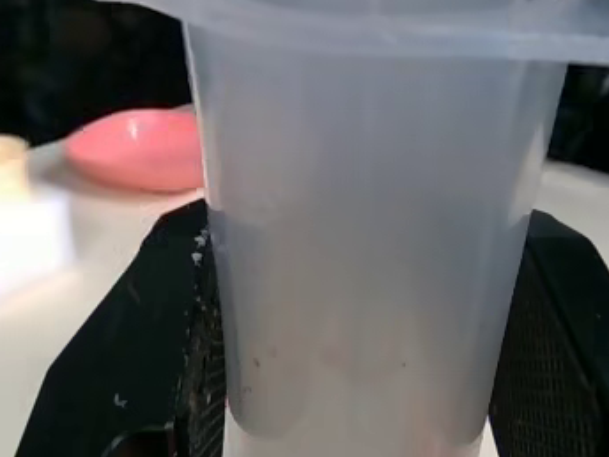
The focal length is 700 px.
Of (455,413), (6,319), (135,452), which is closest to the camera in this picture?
(135,452)

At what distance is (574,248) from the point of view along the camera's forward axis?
7.6 cm

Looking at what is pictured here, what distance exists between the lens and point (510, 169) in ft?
0.22

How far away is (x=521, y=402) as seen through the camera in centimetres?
7.9

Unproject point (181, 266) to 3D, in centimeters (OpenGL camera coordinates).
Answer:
(-1.3, -0.4, -7.5)

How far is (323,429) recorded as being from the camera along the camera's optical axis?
81 mm

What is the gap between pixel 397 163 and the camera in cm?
6.3

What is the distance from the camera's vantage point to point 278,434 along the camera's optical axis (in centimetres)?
8.5

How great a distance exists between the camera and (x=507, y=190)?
69 mm

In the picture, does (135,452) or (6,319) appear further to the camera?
(6,319)

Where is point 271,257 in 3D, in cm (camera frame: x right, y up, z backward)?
(-0.3, -0.3, -7.3)

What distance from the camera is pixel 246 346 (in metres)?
0.08

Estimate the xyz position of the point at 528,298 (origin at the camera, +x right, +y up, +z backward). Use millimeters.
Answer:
(24, -7, -76)

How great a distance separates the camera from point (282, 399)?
82 mm

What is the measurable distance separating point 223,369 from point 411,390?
0.077 ft

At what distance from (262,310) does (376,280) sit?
0.045 feet

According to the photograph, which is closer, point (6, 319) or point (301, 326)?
point (301, 326)

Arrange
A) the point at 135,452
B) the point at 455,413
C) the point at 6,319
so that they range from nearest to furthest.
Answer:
the point at 135,452, the point at 455,413, the point at 6,319

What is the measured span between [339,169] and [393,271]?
0.49 inches

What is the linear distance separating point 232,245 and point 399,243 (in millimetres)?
19

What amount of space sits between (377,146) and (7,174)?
1.370 feet

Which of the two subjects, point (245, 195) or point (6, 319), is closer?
point (245, 195)

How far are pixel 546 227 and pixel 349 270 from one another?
2.4 cm
